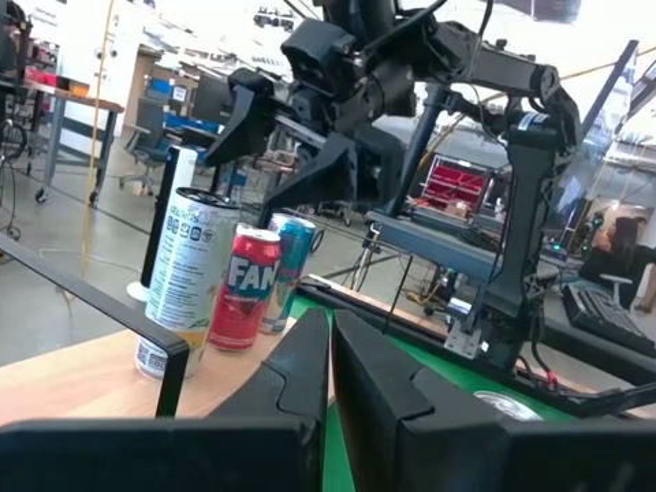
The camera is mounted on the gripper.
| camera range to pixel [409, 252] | 92.8 cm |
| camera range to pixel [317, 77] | 35.8 cm |
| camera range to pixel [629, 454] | 3.7 cm |
